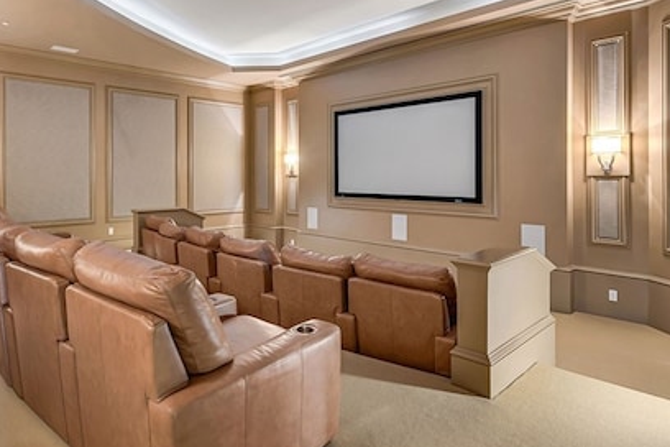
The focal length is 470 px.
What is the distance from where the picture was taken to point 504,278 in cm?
283

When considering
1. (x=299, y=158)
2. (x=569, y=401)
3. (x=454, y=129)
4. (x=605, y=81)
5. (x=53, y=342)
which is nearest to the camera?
(x=53, y=342)

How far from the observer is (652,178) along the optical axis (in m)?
4.53

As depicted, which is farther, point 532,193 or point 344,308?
point 532,193

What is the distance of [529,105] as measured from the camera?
16.7ft

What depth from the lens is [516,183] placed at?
5251 mm

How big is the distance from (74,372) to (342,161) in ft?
17.6

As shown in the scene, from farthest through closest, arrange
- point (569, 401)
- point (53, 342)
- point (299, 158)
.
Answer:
point (299, 158)
point (569, 401)
point (53, 342)

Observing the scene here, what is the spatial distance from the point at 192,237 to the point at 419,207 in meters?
3.03

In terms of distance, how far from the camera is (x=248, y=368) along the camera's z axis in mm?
1682

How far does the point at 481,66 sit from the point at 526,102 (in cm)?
67

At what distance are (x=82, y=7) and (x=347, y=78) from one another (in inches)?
139

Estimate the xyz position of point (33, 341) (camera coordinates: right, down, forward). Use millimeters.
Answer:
(-1460, 570, 2119)

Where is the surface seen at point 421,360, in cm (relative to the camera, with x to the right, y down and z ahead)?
(51, 84, 299)

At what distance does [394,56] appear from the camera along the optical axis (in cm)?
608

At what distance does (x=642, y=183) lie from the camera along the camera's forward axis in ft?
15.1

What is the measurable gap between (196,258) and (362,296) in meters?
1.73

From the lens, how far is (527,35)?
16.7 feet

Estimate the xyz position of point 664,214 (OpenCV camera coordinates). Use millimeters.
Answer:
(2800, -81, 4470)

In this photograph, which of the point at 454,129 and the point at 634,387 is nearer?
the point at 634,387

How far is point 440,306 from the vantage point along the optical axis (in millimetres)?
2835

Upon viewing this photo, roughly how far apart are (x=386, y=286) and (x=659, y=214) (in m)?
3.00

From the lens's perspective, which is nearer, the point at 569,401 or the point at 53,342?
the point at 53,342
